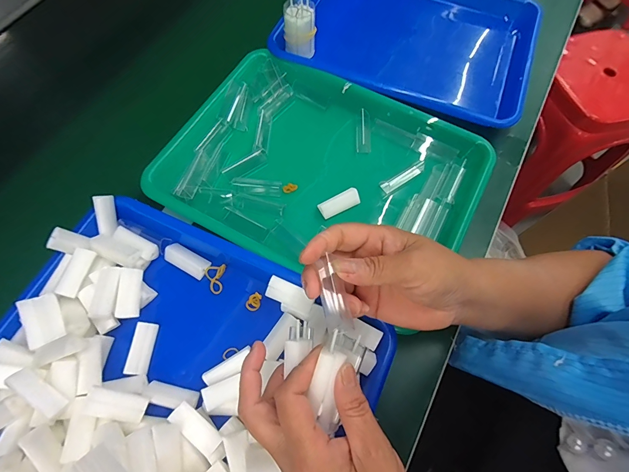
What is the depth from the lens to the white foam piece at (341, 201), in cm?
37.2
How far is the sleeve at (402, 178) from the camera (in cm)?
40.0
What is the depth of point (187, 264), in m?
0.338
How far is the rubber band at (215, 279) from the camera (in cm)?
34.0
